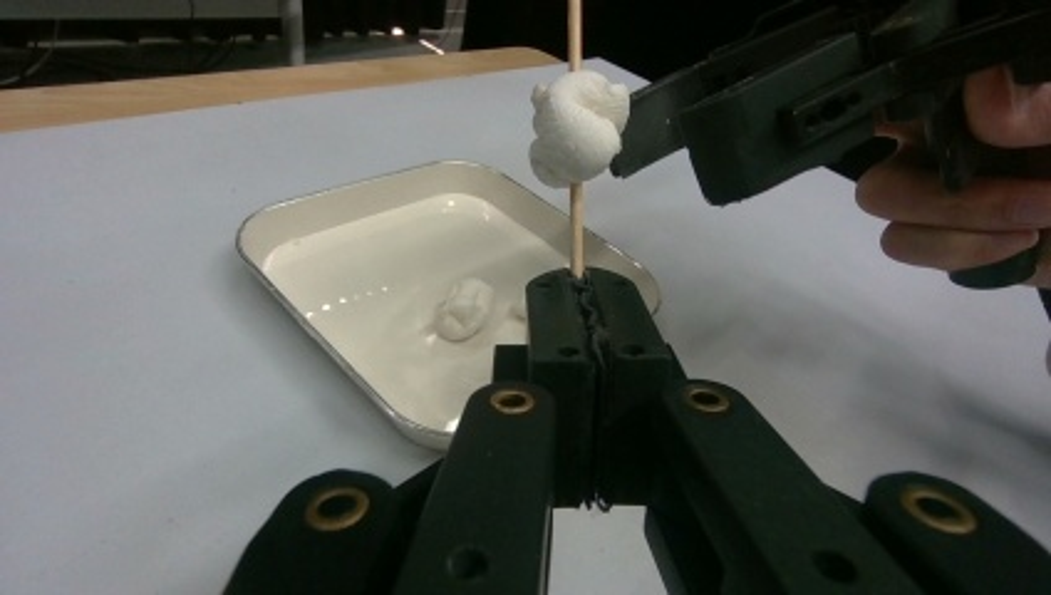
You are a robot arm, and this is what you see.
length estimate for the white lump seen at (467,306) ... 2.8 centimeters
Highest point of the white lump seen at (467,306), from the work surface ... 2.1 centimeters
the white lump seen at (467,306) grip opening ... 1.9 centimeters
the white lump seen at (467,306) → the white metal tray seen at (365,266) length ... 6.0 centimeters
